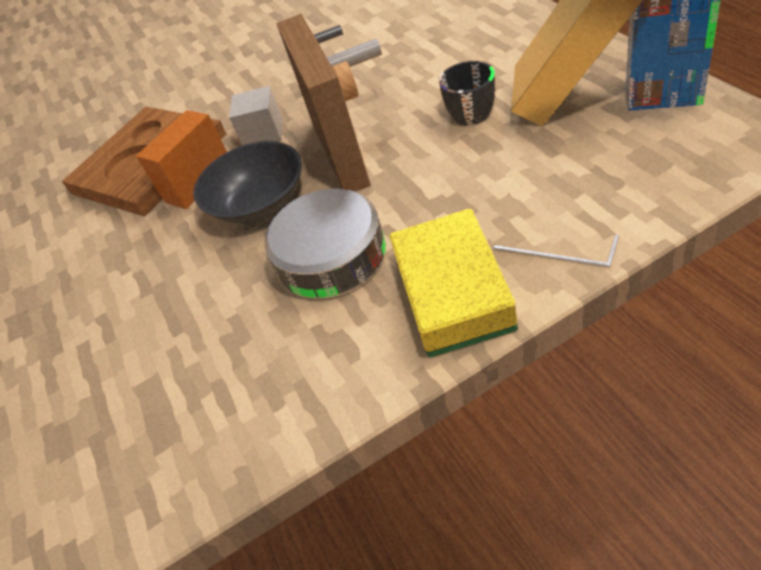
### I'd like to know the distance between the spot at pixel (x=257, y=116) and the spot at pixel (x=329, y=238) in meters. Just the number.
0.193

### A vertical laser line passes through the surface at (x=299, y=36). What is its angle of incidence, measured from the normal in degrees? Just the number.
0

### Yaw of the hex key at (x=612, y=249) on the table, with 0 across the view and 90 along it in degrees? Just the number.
24

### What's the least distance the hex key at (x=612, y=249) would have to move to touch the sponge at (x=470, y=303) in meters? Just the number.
0.007

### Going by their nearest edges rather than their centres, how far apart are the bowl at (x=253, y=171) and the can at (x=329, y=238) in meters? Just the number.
0.016

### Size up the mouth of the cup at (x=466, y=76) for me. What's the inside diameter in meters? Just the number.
0.041

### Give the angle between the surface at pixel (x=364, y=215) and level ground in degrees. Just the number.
1

